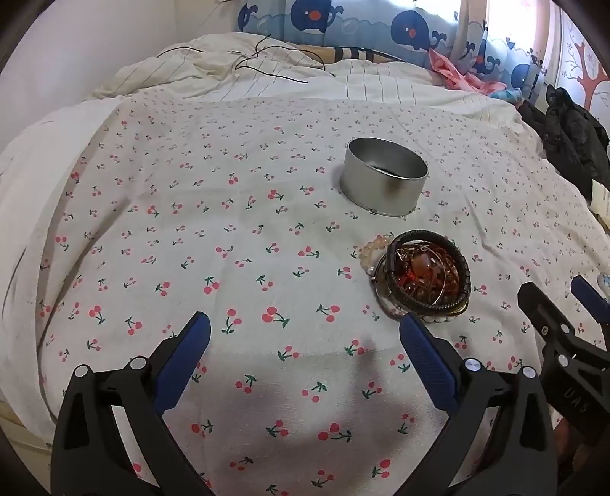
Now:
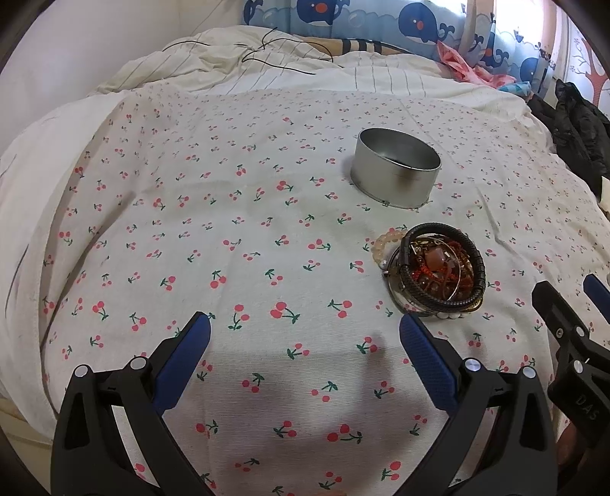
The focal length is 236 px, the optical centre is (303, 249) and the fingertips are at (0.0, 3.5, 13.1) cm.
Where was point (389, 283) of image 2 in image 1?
[376, 289]
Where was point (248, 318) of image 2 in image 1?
[241, 322]
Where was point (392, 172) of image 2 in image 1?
[380, 181]
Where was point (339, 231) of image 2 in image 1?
[328, 239]
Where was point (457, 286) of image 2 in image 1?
[442, 291]
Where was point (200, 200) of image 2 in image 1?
[193, 207]
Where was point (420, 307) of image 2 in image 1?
[406, 311]
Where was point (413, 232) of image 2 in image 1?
[400, 239]
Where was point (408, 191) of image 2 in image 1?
[395, 199]
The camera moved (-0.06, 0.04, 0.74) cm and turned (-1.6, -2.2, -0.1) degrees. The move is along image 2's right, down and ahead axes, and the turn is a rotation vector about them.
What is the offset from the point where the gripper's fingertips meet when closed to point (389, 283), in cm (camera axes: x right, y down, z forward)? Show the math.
In image 1: (376, 289)
Lens distortion: small
Corrected for the turn = (376, 289) rotated by (1.6, 2.2, 0.1) degrees = (386, 283)
Shift in x = 386 - 389 = -3 px, too small to triangulate
Depth by eye ≈ 17.1 cm
Right of the camera ≈ 6.6 cm
Down from the camera ≈ 2.7 cm
From the fingertips = (right, down, depth) - fingertips = (6.6, 2.7, 17.1) - (0.0, 3.5, 13.1) = (6.6, -0.8, 4.0) cm
If I closed now, would that point be between the fingertips? no
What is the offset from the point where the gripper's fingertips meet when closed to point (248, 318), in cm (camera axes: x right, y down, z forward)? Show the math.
In image 1: (241, 322)
Lens distortion: small
Corrected for the turn = (241, 322) rotated by (1.6, 2.2, 0.1) degrees = (251, 314)
Shift in y = 314 - 318 = -4 px, too small to triangulate
Depth by eye ≈ 14.3 cm
Right of the camera ≈ -3.5 cm
Down from the camera ≈ 4.4 cm
From the fingertips = (right, down, depth) - fingertips = (-3.5, 4.4, 14.3) - (0.0, 3.5, 13.1) = (-3.5, 0.9, 1.2) cm
If I closed now, would that point be between the fingertips? maybe
